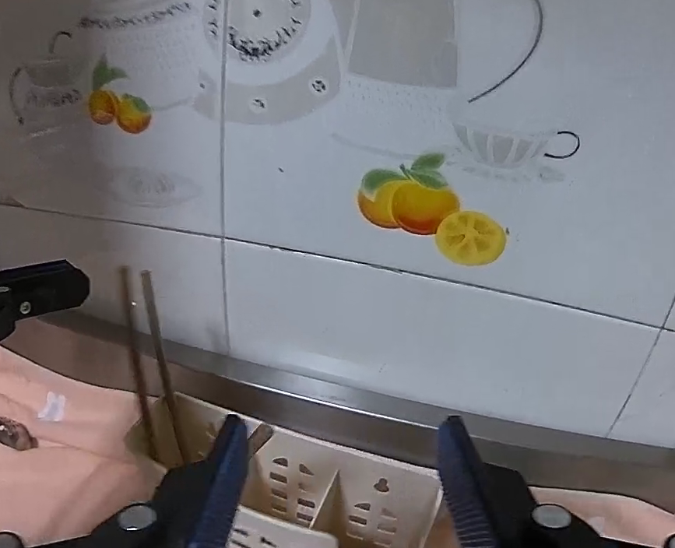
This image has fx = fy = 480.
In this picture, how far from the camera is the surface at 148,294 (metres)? Depth: 0.397 metres.
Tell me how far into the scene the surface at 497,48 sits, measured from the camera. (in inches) About 9.6 inches from the camera.
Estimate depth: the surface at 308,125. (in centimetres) Depth: 29.7 centimetres.
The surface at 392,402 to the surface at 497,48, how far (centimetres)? Somewhere around 26.6 centimetres.
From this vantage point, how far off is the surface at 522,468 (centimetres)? That's 34.0 centimetres.
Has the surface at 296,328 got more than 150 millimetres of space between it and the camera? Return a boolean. true
